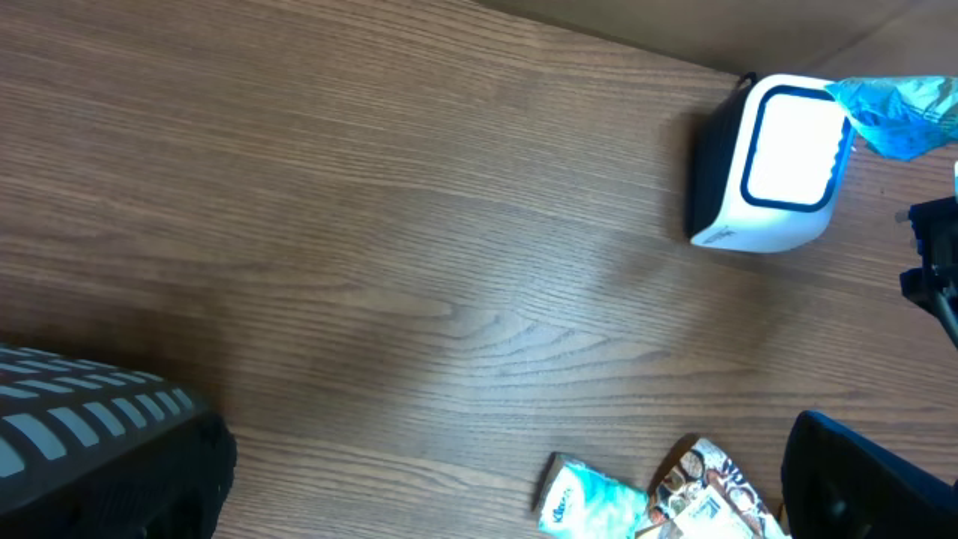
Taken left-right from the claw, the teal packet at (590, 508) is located 8.2 centimetres right.
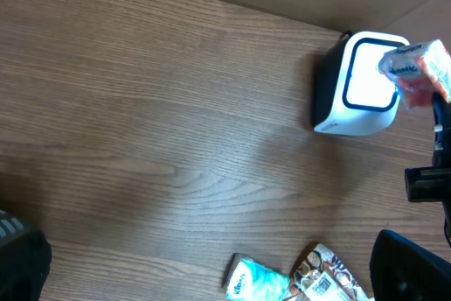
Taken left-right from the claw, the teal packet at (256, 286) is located 7.9 centimetres right.
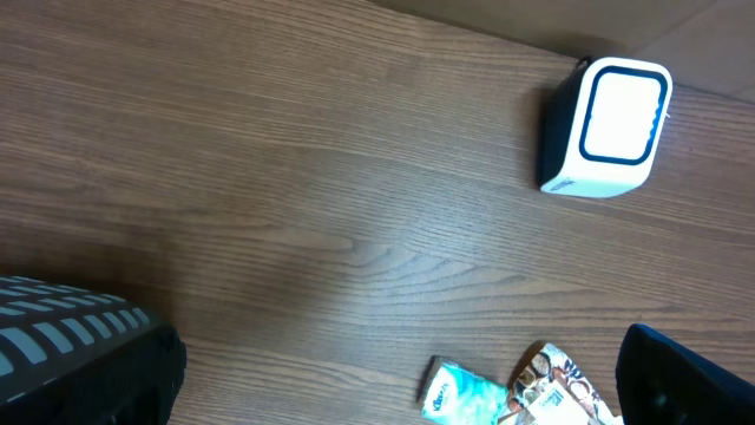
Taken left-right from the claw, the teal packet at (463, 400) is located 7.9 centimetres right.
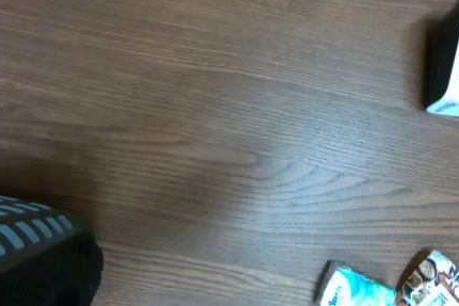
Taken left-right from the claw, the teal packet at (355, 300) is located 8.2 centimetres right.
